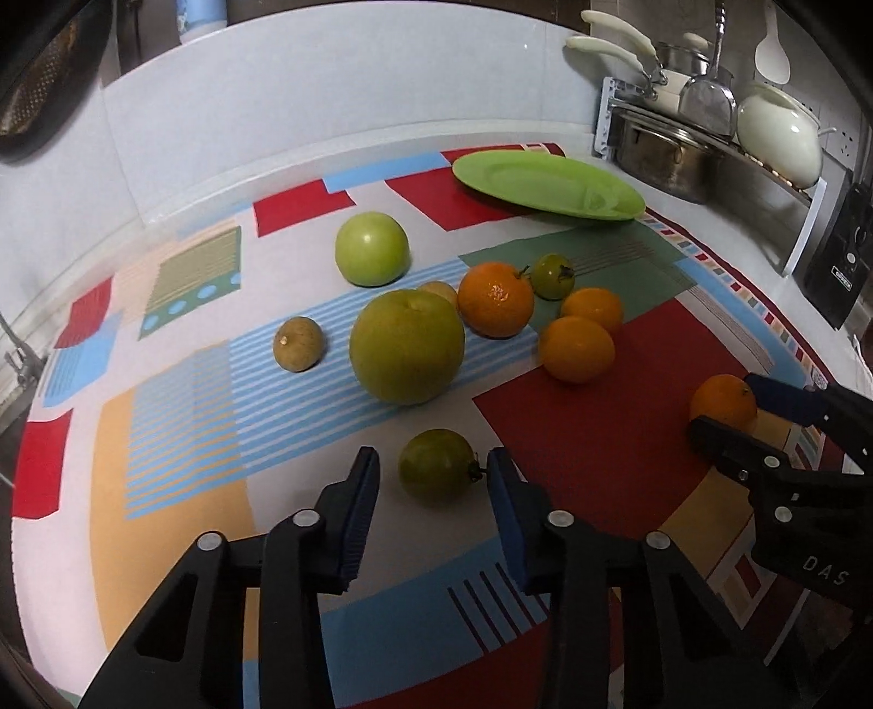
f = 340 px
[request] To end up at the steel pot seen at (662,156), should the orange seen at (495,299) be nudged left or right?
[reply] Right.
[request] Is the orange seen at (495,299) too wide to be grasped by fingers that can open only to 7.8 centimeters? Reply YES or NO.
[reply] NO.
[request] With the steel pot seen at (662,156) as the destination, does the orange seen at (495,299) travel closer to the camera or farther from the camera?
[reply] Farther.
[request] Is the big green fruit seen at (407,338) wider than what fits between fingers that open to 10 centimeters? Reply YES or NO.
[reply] NO.
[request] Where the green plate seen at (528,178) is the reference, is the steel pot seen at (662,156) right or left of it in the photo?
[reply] Right.
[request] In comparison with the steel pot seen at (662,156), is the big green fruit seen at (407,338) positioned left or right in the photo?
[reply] Left.
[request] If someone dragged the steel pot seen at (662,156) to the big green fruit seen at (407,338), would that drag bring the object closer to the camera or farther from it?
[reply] Closer.
